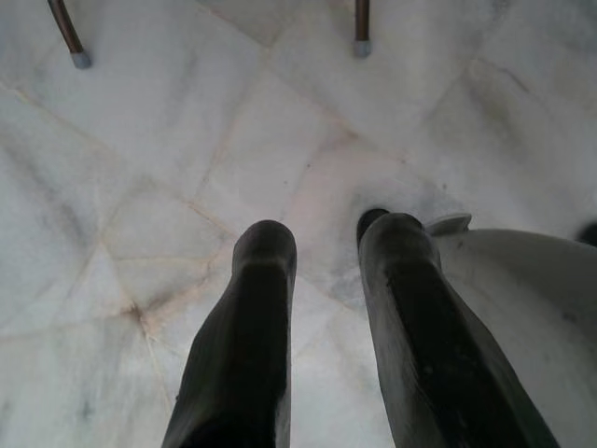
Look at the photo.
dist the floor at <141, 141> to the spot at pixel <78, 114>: 4.4 in
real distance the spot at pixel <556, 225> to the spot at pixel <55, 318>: 32.4 in
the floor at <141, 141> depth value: 23.9 in
